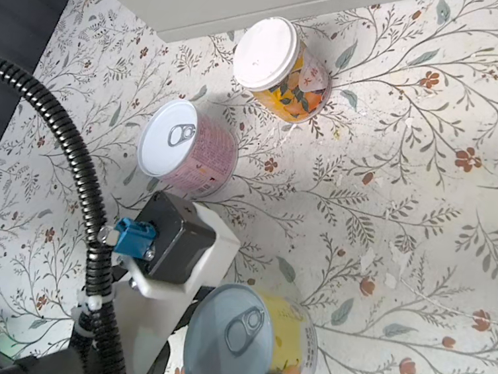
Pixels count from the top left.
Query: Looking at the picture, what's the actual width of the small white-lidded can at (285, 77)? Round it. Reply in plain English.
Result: Measured across, the small white-lidded can at (285, 77) comes to 6 cm.
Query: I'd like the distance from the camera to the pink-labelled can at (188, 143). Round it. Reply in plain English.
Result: The depth of the pink-labelled can at (188, 143) is 40 cm.
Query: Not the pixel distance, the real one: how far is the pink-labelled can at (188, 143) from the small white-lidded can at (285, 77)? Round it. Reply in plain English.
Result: The distance from the pink-labelled can at (188, 143) to the small white-lidded can at (285, 77) is 11 cm.
